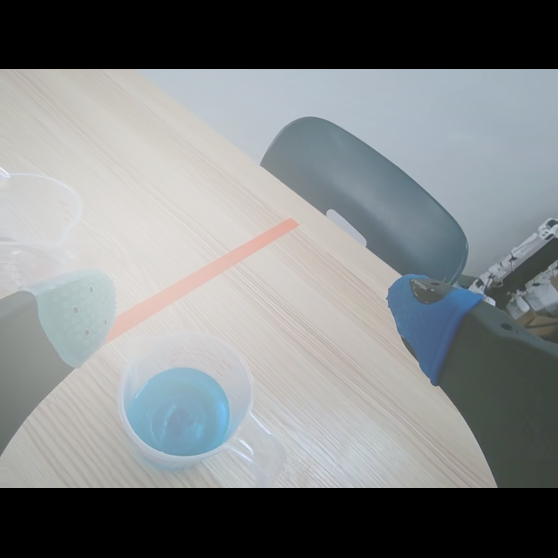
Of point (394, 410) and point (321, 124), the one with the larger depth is point (321, 124).
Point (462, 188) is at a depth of 128.5 cm.
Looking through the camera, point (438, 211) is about 58.7 cm away.
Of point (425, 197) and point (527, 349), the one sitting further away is point (425, 197).
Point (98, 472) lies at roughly 26.4 cm from the camera.
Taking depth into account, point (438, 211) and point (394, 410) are 36.0 cm apart.
